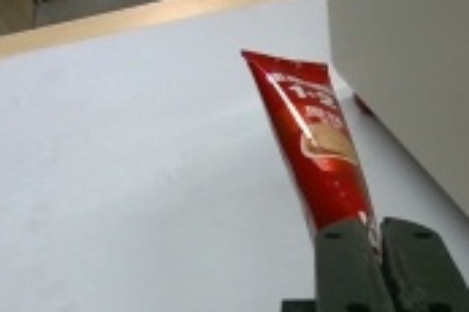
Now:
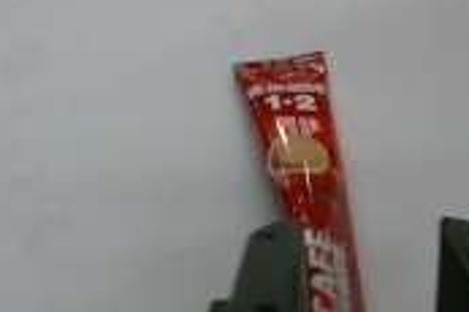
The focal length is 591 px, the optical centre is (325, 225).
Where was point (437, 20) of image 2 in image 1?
hidden
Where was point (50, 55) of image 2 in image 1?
[56, 212]
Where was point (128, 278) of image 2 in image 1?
out of view
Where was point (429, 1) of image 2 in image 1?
hidden
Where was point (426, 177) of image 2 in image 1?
[285, 252]
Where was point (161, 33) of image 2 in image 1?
[123, 187]
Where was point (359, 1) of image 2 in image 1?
[247, 146]
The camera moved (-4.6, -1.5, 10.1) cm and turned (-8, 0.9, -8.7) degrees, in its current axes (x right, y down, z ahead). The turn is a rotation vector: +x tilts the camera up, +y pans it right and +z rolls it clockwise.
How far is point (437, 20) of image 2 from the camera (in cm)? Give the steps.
In image 1: hidden, so can't triangulate
Estimated depth ≈ 19.1 cm
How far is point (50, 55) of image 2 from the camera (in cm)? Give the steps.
In image 1: (56, 212)
Lens distortion: small
Corrected for the turn = (56, 212) rotated by (8, -0.9, 8.7) degrees = (51, 86)
Parallax in y = 86 - 55 = 31 px
Pixels from centre = 86 - 225 = -139 px
Depth = (focal length · move down - pixels from centre · move ahead) / parallax = (591 · (-1.5) - (-139) · 10.1) / 31 = (-886.5 - (-1403.9)) / 31 = 517.4 / 31 = 16.7 cm
